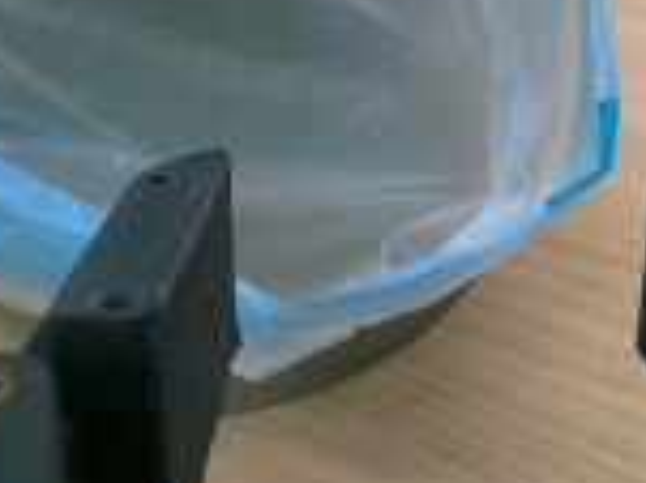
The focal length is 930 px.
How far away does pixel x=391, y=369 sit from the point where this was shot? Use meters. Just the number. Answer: 0.242
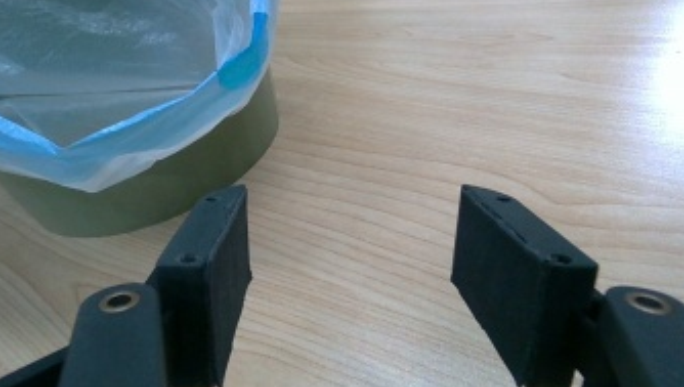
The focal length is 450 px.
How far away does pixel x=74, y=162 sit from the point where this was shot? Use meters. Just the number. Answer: 0.122
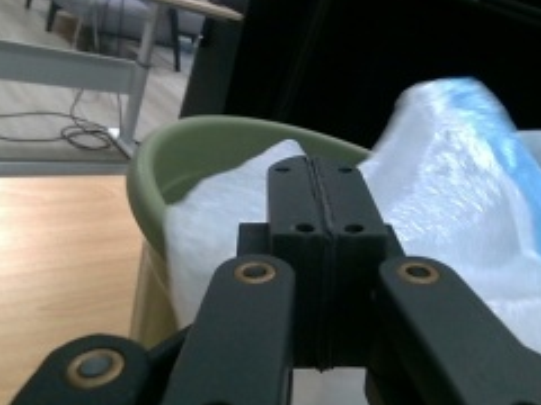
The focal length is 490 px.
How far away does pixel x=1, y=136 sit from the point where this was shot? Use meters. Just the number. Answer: 1.934
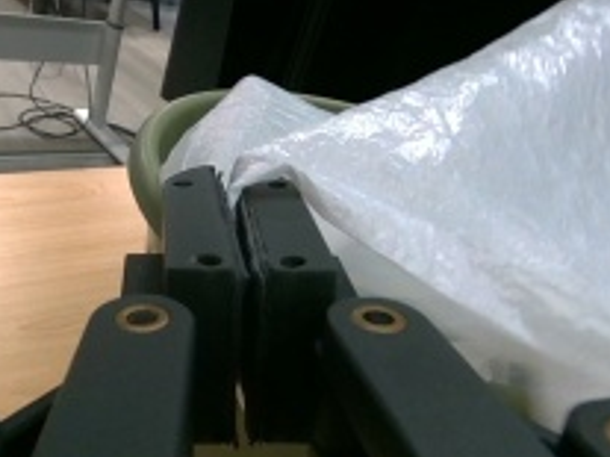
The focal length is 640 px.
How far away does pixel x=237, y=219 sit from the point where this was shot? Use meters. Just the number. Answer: 0.107
